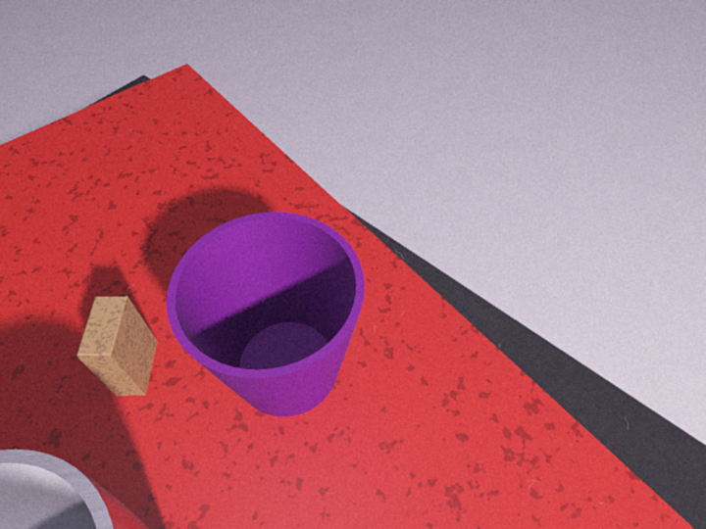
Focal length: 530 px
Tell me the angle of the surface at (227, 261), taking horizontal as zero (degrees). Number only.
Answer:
81
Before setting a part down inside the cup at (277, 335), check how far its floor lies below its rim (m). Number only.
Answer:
0.085
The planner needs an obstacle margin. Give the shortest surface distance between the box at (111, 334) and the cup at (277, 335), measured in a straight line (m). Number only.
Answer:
0.042
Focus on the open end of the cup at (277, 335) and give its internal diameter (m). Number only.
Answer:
0.085
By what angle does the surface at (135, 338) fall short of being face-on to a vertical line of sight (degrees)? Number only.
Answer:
90
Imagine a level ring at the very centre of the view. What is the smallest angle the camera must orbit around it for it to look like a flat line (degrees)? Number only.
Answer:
55
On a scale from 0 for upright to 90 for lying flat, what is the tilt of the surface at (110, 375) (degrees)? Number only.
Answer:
0
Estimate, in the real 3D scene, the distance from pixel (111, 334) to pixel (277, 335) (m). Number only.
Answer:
0.096
